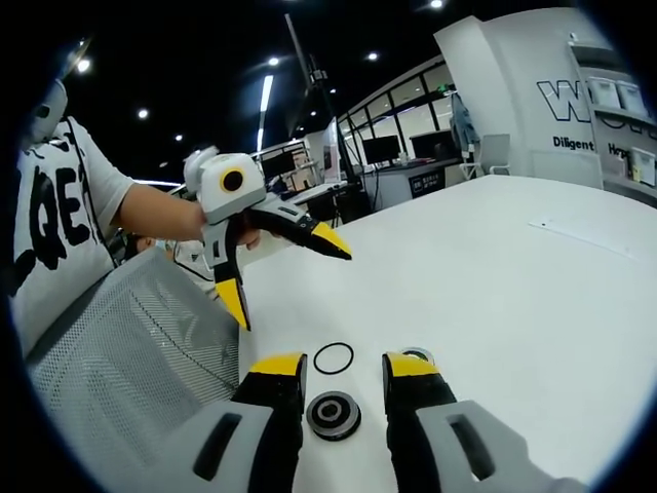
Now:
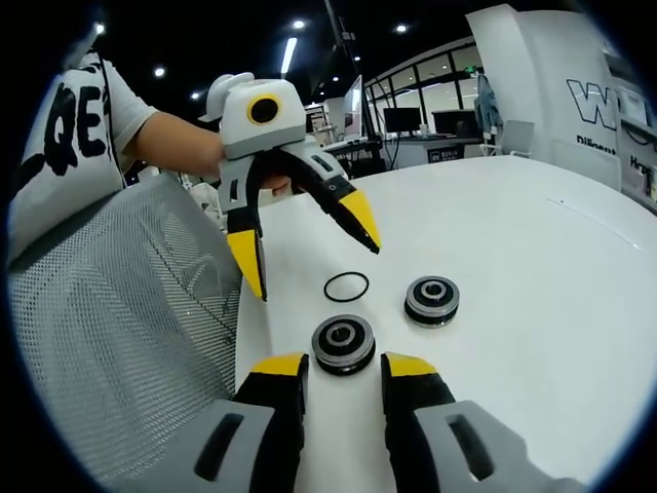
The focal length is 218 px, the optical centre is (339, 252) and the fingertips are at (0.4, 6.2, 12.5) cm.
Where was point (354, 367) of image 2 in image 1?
[345, 434]
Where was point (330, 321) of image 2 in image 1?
[320, 398]
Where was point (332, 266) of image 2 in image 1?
[316, 323]
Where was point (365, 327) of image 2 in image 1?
[351, 402]
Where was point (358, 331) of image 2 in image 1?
[345, 407]
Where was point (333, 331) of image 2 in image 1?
[323, 407]
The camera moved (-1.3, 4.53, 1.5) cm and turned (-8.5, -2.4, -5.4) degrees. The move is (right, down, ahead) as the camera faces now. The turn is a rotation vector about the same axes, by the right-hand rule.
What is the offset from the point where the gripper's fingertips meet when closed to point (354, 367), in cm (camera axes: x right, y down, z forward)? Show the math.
In image 1: (345, 434)
Lens distortion: too large to triangulate
Depth by eye ~ 12.3 cm
Right of the camera ~ 1.0 cm
Down from the camera ~ 7.2 cm
From the fingertips = (right, down, depth) - fingertips = (1.0, 7.2, 12.3) - (0.4, 6.2, 12.5) = (0.6, 1.0, -0.2) cm
Would the fingertips close on that exact spot? maybe
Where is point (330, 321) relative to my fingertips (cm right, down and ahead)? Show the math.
In image 1: (320, 398)
Lens distortion: too large to triangulate
Depth by eye ~ 15.2 cm
Right of the camera ~ -0.7 cm
Down from the camera ~ 5.1 cm
From the fingertips = (right, down, depth) - fingertips = (-0.7, 5.1, 15.2) - (0.4, 6.2, 12.5) = (-1.1, -1.1, 2.7) cm
Would the fingertips close on that exact spot? no
